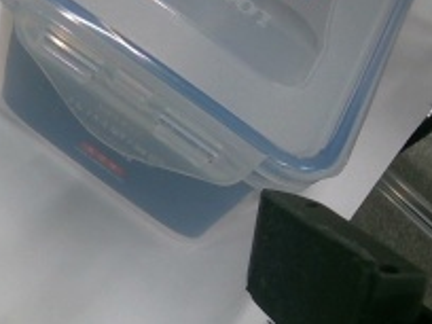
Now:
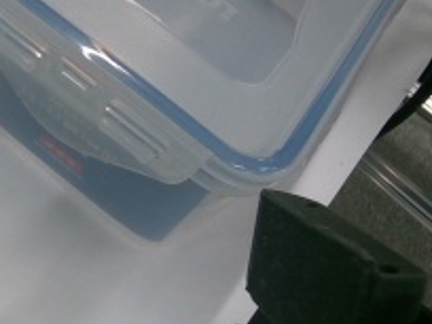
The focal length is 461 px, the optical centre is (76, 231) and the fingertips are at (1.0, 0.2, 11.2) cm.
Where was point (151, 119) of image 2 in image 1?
[204, 124]
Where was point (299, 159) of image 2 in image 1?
[340, 160]
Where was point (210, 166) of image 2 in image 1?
[260, 166]
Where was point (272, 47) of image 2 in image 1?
[304, 52]
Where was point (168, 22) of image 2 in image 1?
[216, 34]
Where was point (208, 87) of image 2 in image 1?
[255, 93]
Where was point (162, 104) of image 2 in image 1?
[213, 110]
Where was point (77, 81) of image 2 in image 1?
[132, 92]
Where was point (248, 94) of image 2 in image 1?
[289, 97]
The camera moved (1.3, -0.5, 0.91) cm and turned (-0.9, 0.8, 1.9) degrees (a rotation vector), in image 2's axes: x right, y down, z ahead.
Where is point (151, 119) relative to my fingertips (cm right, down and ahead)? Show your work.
In image 1: (204, 124)
Lens distortion: small
Without the rotation = (204, 124) rotated by (0.9, -0.8, -1.9) degrees = (194, 113)
Disparity in x = 194 - 151 = 43 px
Pixels from centre = 194 - 76 = 118 px
Depth = (focal length * move right - pixels from centre * move ahead) / disparity = (461 * 1.3 - 118 * 0.91) / 43 = (599.3 - 107.38) / 43 = 491.92 / 43 = 11.4 cm
Right of the camera = (x - centre x) * depth / focal length = (151 - 76) * 11.4 / 461 = 1.9 cm
Down from the camera = (y - centre y) * depth / focal length = (119 - 231) * 11.4 / 461 = -2.8 cm
Offset = (right, down, depth) - fingertips = (1.9, -2.8, 11.4) - (1.0, 0.2, 11.2) = (0.9, -3.0, 0.2) cm
Is that point where the fingertips would close? no
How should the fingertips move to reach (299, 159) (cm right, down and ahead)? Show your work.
In image 1: (340, 160)
Lens distortion: small
Without the rotation = (340, 160) rotated by (0.9, -0.8, -1.9) degrees = (330, 145)
Disparity in x = 330 - 299 = 31 px
Pixels from centre = 330 - 76 = 254 px
Depth = (focal length * move right - pixels from centre * move ahead) / disparity = (461 * 1.3 - 254 * 0.91) / 31 = (599.3 - 231.14) / 31 = 368.16 / 31 = 11.9 cm
Right of the camera = (x - centre x) * depth / focal length = (299 - 76) * 11.9 / 461 = 5.8 cm
Down from the camera = (y - centre y) * depth / focal length = (159 - 231) * 11.9 / 461 = -1.9 cm
Offset = (right, down, depth) - fingertips = (5.8, -1.9, 11.9) - (1.0, 0.2, 11.2) = (4.8, -2.1, 0.7) cm
Is that point where the fingertips would close? maybe
